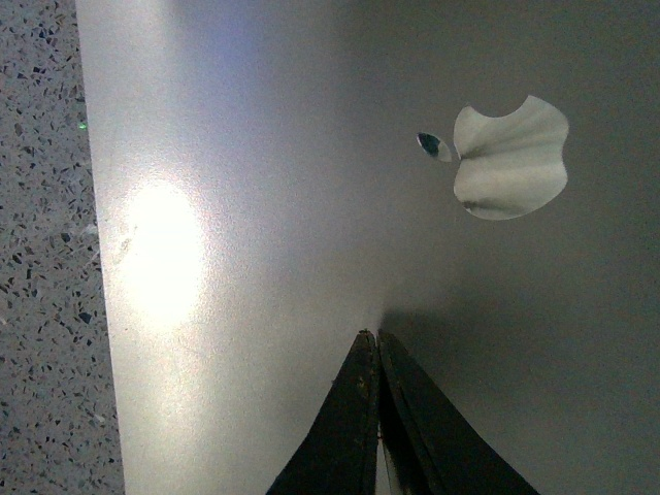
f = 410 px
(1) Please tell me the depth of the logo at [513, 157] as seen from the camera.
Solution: 10.5 cm
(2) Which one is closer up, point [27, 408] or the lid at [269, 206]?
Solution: The lid at [269, 206]
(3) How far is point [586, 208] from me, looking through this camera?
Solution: 10.6 cm
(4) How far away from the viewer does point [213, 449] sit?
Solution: 11.3 cm
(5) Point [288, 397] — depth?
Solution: 11.1 cm
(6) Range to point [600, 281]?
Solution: 10.8 cm
